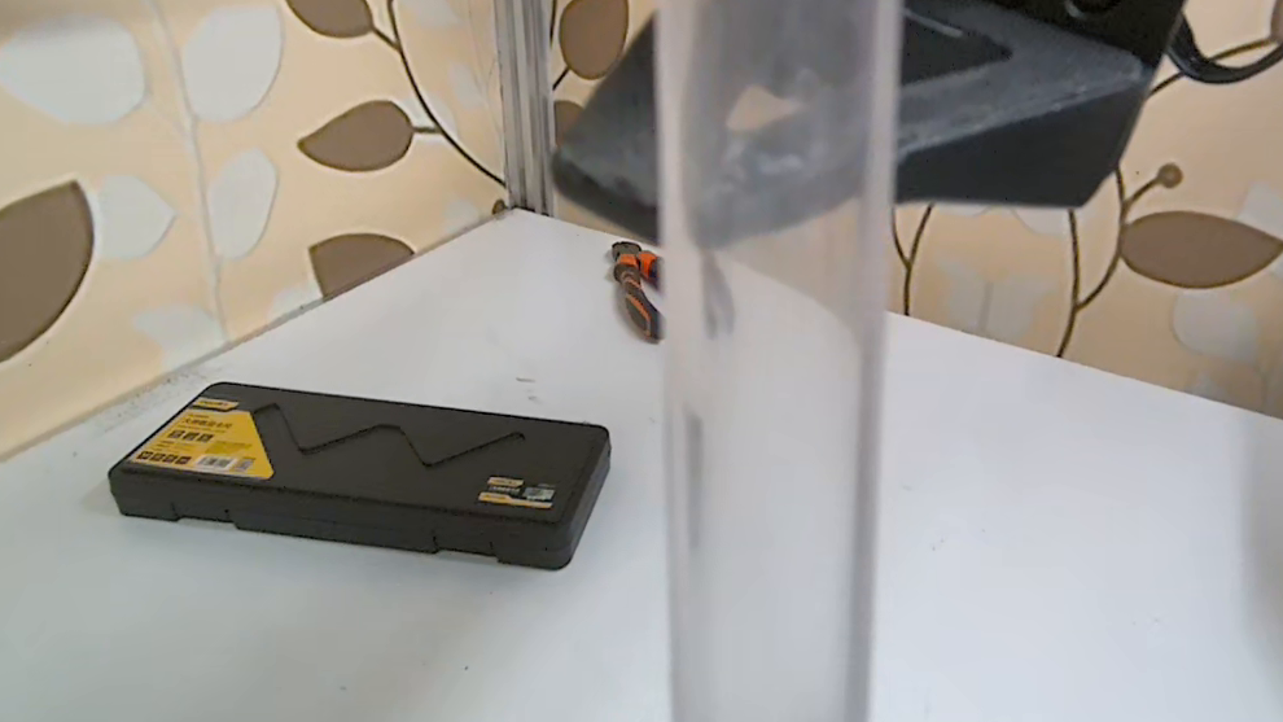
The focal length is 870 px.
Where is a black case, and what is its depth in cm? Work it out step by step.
Pixel: (294, 463)
Edge pixels: (138, 445), (595, 499)
Span in the image = √((595 − 138)² + (499 − 445)²) = 460 px
Real span ≈ 24.8 cm
Depth = focal length × real span ÷ span in the image = 870 × 24.8 ÷ 460 = 46.9 cm
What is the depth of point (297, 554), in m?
0.44
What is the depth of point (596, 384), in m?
0.59
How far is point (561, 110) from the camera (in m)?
0.88
